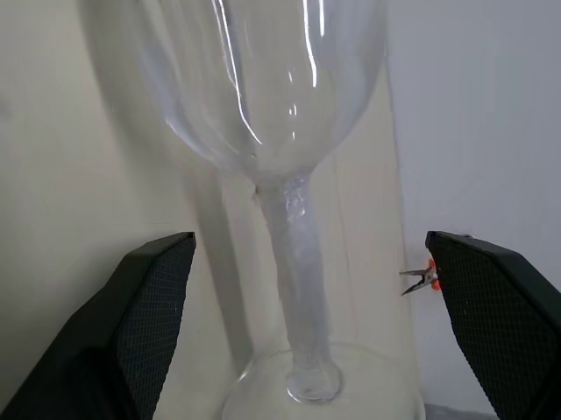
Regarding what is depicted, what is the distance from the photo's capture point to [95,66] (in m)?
0.092

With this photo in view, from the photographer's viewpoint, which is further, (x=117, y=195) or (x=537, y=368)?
(x=117, y=195)

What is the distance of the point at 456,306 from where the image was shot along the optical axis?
8.5 centimetres

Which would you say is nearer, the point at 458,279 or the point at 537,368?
the point at 537,368

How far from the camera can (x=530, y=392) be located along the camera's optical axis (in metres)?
0.061

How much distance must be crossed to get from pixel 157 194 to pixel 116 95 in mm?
30

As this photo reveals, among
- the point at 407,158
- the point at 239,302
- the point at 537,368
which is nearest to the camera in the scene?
the point at 537,368

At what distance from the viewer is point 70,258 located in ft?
0.274

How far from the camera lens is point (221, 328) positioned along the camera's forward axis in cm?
13.2

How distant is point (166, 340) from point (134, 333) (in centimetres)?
1.6

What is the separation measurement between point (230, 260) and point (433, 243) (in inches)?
2.94

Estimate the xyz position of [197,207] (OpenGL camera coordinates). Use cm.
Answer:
(-2.8, 0.1, -12.1)

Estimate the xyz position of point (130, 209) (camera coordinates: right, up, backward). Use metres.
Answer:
(-0.042, 0.000, -0.098)

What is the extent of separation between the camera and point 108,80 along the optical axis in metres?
0.095

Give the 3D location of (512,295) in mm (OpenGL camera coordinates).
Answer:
(45, -16, -66)

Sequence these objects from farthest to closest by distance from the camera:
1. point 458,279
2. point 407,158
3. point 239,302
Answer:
point 407,158 → point 239,302 → point 458,279

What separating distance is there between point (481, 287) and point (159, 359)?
0.231 ft

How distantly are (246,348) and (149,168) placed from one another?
3.42 inches

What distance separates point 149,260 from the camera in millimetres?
73

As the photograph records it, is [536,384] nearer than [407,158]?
Yes

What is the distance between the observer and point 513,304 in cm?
6.5

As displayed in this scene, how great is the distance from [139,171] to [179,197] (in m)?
0.017

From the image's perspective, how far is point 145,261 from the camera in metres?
0.073
